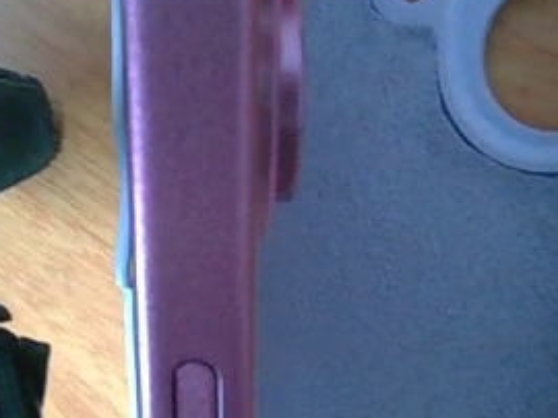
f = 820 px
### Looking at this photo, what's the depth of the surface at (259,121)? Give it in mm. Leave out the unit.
50

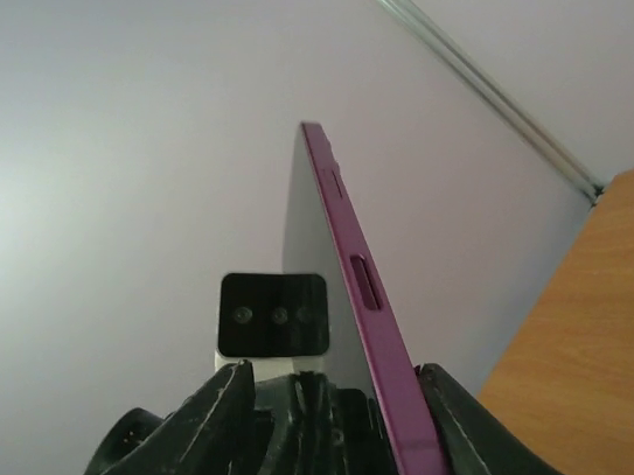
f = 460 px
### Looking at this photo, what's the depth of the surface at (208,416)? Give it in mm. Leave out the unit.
71

